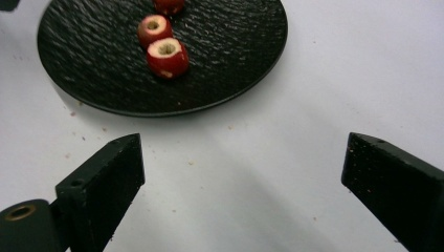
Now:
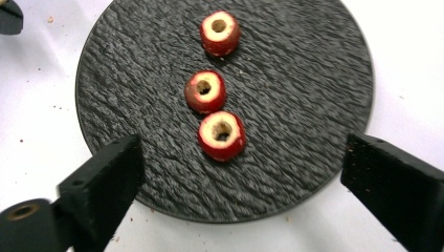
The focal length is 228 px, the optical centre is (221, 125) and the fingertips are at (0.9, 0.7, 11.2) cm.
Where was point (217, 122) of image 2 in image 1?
[162, 44]
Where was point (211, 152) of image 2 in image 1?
[157, 64]
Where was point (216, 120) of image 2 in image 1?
[161, 42]
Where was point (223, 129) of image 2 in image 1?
[167, 49]
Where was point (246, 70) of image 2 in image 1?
[191, 24]
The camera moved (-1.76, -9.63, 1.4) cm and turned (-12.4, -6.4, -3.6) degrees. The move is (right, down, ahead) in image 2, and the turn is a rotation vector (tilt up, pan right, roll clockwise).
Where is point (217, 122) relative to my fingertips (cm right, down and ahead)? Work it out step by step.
Match in image 1: (162, 44)
Lens distortion: small
With the camera's turn undone = (162, 44) rotated by (12.4, 6.4, 3.6) degrees = (191, -18)
Shift in y = -18 - 122 = -140 px
Pixels from centre = -18 - 125 = -143 px
Depth = (focal length * move down - pixels from centre * move ahead) / shift = (228 * (-9.63) - (-143) * 1.4) / (-140) = (-2195.64 - (-200.2)) / (-140) = -1995.44 / (-140) = 14.3 cm
Right of the camera = (x - centre x) * depth / focal length = (217 - 221) * 14.3 / 228 = -0.3 cm
Down from the camera = (y - centre y) * depth / focal length = (122 - 125) * 14.3 / 228 = -0.2 cm
From the fingertips = (right, down, depth) - fingertips = (-0.3, -0.2, 14.3) - (0.9, 0.7, 11.2) = (-1.2, -0.9, 3.1) cm
Between the fingers? no
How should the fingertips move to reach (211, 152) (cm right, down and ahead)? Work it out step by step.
Match in image 1: (157, 64)
Lens distortion: small
With the camera's turn undone = (157, 64) rotated by (12.4, 6.4, 3.6) degrees = (185, 6)
Shift in y = 6 - 152 = -146 px
Pixels from centre = 6 - 125 = -119 px
Depth = (focal length * move down - pixels from centre * move ahead) / shift = (228 * (-9.63) - (-119) * 1.4) / (-146) = (-2195.64 - (-166.6)) / (-146) = -2029.04 / (-146) = 13.9 cm
Right of the camera = (x - centre x) * depth / focal length = (211 - 221) * 13.9 / 228 = -0.6 cm
Down from the camera = (y - centre y) * depth / focal length = (152 - 125) * 13.9 / 228 = 1.6 cm
From the fingertips = (right, down, depth) - fingertips = (-0.6, 1.6, 13.9) - (0.9, 0.7, 11.2) = (-1.5, 0.9, 2.7) cm
Between the fingers? no
